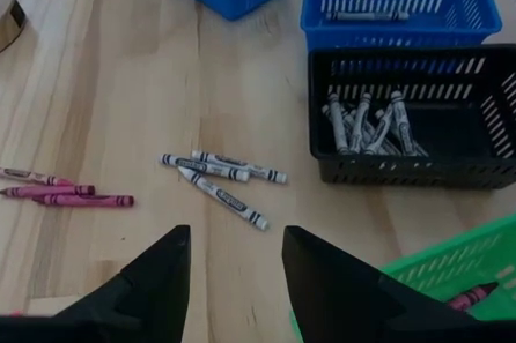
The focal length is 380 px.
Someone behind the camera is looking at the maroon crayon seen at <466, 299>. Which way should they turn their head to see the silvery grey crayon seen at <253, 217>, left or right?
Left.
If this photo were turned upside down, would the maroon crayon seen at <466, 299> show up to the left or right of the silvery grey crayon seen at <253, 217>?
Left.
